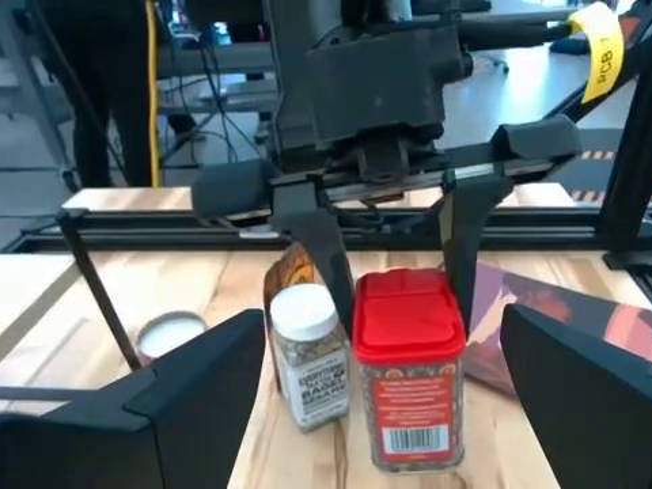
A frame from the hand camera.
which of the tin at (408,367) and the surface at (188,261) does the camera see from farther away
surface at (188,261)
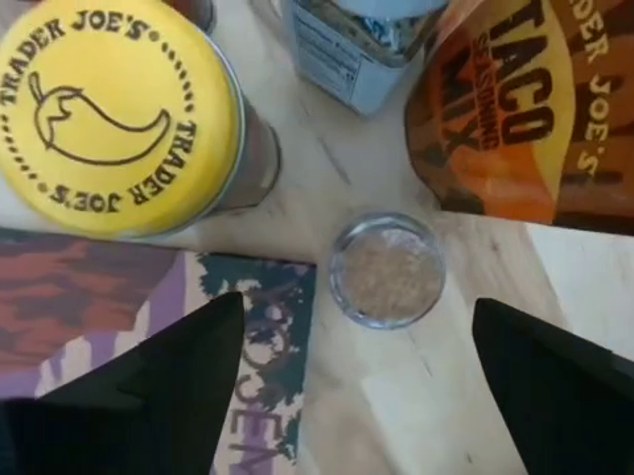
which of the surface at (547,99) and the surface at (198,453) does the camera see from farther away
surface at (547,99)
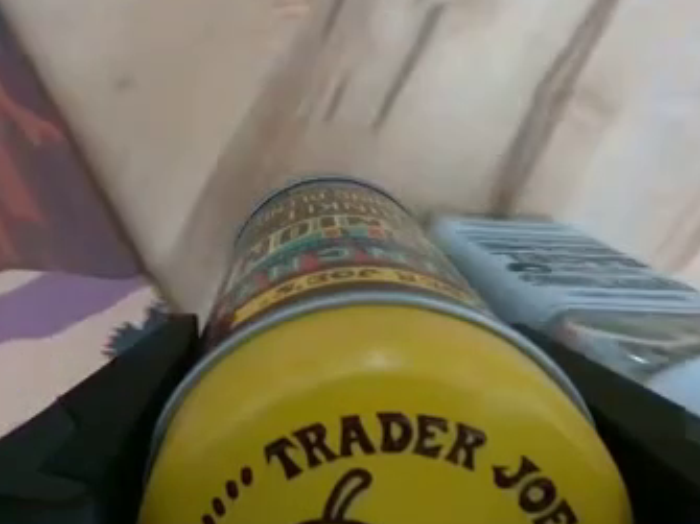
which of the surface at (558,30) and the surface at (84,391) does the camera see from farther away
surface at (558,30)
